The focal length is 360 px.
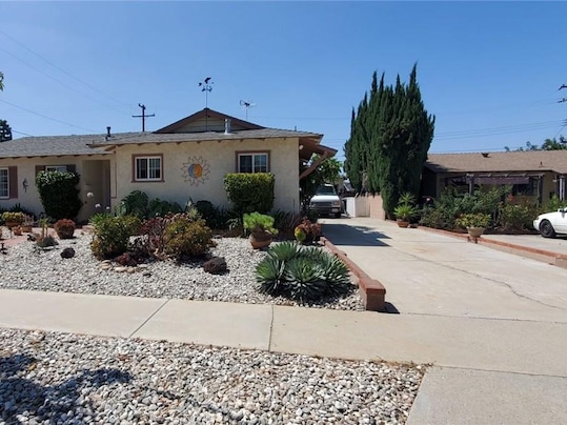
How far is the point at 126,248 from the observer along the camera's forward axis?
7.95 m

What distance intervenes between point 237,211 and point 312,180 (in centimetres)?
582

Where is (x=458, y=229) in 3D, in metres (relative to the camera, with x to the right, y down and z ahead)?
(7.48, 0.74, 15.58)

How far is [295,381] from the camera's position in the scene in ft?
10.6

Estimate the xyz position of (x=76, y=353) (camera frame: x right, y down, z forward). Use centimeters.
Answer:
(-216, 147, 361)

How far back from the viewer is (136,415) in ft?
8.74

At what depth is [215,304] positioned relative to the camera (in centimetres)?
541

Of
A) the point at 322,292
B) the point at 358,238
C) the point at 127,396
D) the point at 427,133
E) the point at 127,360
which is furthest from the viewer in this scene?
the point at 427,133

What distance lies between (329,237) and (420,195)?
40.2 ft

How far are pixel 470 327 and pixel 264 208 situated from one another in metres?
8.65

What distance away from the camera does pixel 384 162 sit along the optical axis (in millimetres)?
20960

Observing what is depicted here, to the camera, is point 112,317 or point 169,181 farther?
point 169,181

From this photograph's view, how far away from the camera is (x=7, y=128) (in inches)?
2449

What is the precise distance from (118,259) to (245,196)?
18.4 ft

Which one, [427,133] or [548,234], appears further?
[427,133]

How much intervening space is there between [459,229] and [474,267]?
24.8 feet

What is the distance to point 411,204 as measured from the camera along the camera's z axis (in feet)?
64.7

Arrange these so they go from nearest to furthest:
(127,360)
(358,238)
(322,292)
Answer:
(127,360), (322,292), (358,238)

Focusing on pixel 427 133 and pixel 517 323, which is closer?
pixel 517 323

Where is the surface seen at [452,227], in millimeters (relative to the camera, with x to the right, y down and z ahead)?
(7434, 669, 15950)

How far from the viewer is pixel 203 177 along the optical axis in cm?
1364

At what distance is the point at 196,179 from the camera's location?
13.7m

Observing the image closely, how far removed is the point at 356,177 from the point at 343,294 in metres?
24.9
